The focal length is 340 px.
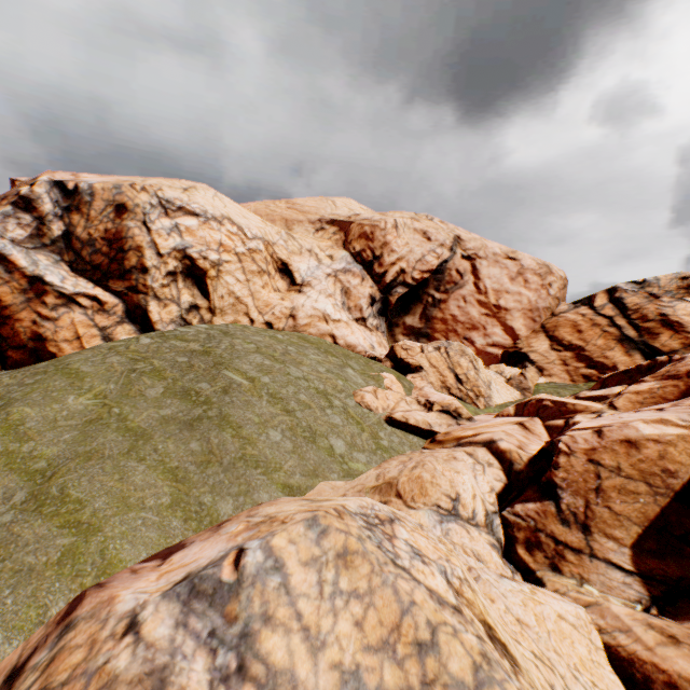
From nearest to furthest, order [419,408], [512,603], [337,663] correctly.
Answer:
1. [337,663]
2. [512,603]
3. [419,408]

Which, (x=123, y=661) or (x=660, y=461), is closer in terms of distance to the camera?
(x=123, y=661)

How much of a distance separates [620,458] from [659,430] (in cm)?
171

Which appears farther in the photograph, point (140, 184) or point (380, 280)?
point (380, 280)

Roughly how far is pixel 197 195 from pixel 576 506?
3160cm

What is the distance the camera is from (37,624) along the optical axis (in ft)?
25.6

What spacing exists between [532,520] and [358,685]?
10116mm

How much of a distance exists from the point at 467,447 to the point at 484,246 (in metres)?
32.4

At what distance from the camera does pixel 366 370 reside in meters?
26.3

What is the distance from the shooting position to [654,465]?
1088 cm

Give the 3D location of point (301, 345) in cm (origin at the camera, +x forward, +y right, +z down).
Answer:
(2703, -342, 4)

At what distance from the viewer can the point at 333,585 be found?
4.07m

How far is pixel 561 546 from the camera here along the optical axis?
1050 cm

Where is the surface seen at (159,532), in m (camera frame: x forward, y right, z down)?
(10.59, -5.71, 5.74)

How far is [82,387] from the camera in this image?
55.5 ft

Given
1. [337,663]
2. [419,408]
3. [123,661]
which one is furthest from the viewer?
[419,408]

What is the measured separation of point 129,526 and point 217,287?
2010 cm

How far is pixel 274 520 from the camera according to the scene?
5121mm

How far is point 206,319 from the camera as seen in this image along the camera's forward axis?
27.1 metres

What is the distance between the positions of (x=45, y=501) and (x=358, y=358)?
20.6 metres

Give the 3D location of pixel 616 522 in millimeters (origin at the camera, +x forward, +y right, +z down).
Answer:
(10359, 8142, 5325)

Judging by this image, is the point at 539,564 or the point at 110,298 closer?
the point at 539,564

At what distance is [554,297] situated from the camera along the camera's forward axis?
41.4m
